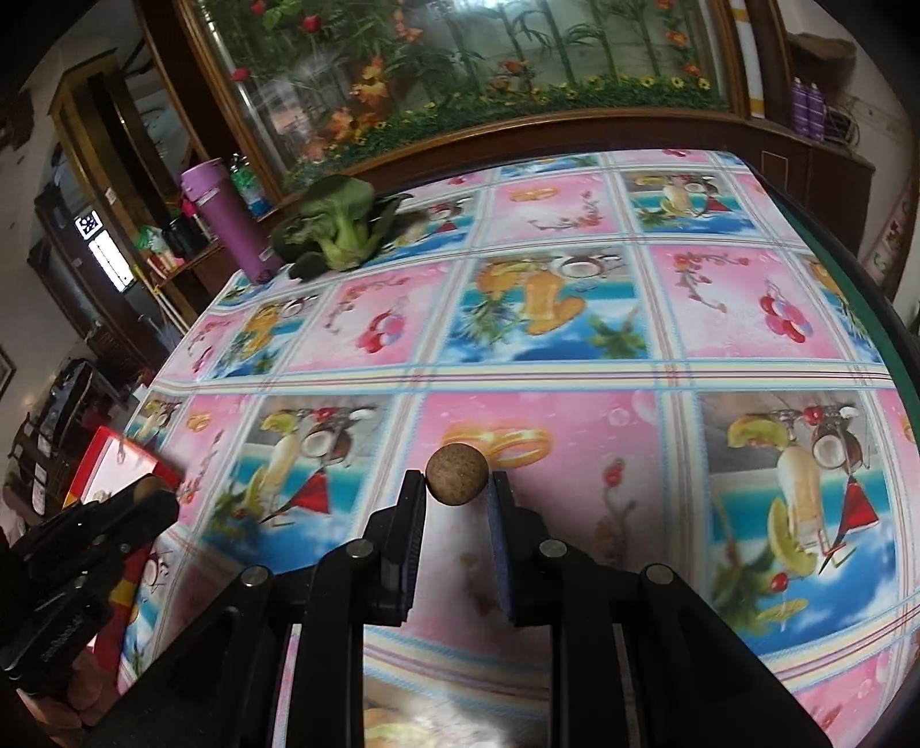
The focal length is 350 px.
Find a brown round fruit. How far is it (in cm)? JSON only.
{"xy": [455, 471], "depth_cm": 11.5}
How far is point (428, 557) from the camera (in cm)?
13.6
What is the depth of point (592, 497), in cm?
13.1
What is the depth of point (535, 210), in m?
0.31
